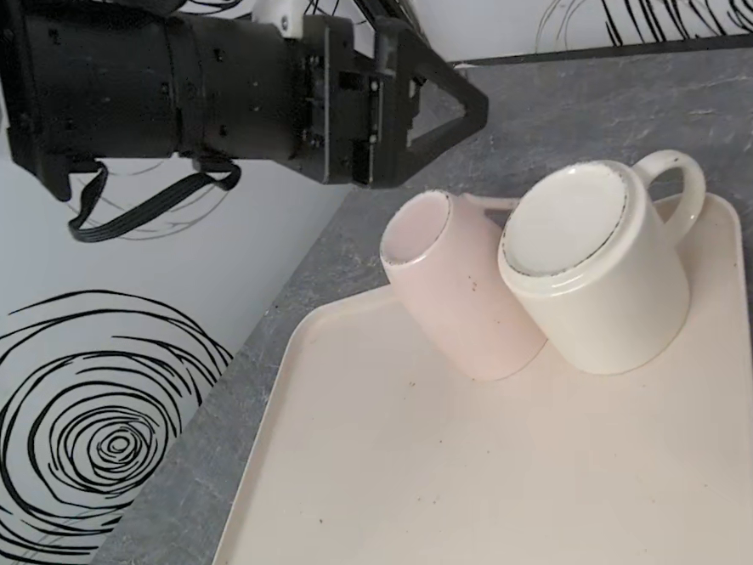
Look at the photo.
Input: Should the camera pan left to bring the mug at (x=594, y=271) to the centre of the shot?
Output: no
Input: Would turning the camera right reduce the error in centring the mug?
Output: yes
